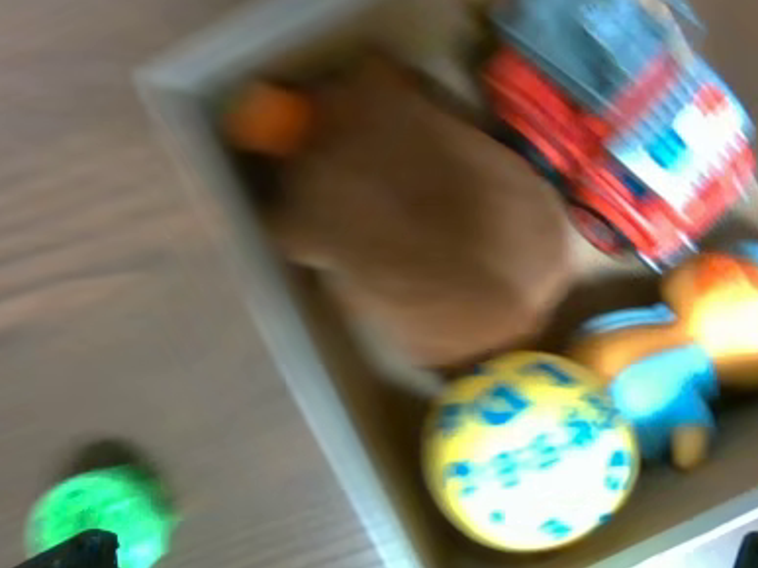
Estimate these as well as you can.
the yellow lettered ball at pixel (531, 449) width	0.062m.
